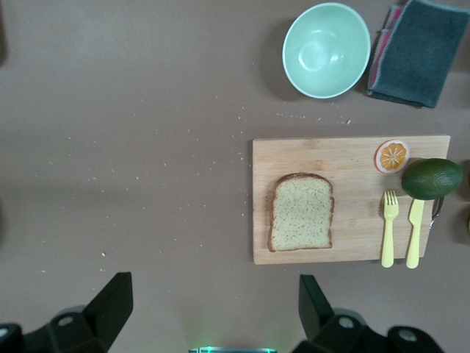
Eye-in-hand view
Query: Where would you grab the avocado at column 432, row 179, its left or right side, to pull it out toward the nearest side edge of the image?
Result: right
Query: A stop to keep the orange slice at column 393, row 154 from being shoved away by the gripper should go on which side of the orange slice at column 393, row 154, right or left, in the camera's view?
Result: right
